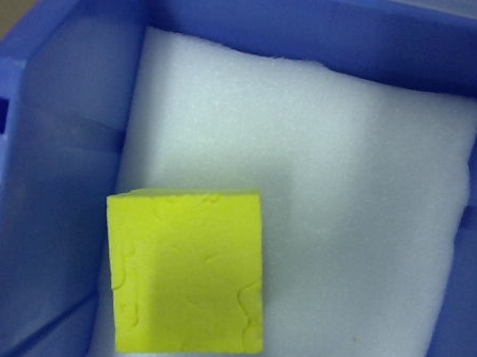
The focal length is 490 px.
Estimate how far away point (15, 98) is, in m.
0.139
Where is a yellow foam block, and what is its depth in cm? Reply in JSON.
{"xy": [184, 246], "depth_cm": 18.7}
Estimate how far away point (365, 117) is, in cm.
23.8
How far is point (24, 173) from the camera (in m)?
0.153
